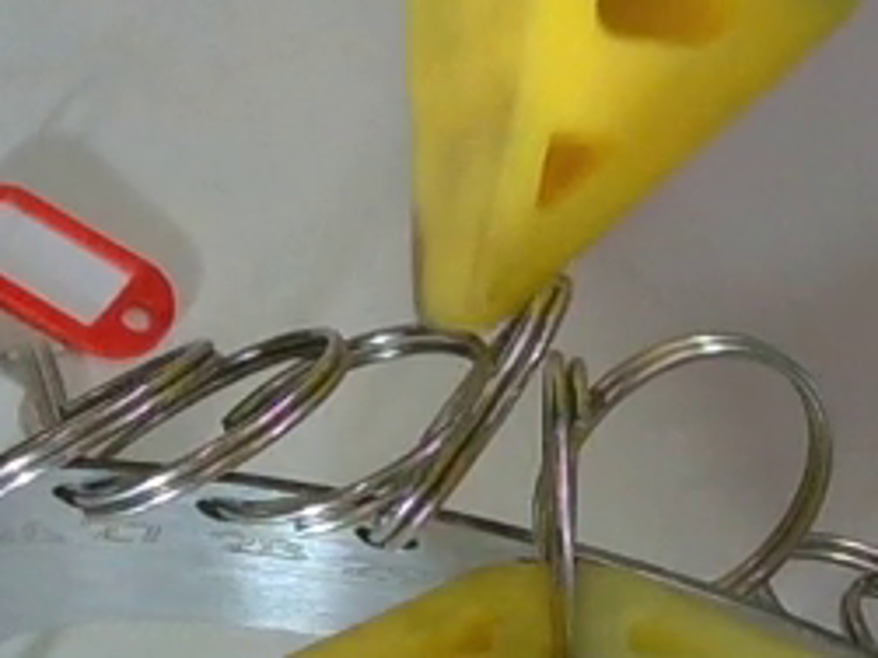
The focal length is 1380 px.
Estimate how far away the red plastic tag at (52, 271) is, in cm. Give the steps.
Actual size ≈ 2.1 cm
Opposite edges: (24, 319), (79, 226)
Size in the image = √((79 - 24)² + (319 - 226)²) = 108 px
Depth = focal length × actual size / size in the image = 1380 × 2.1 / 108 = 26.8 cm
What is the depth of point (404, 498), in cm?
10.3
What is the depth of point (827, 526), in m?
0.268
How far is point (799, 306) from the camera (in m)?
0.300
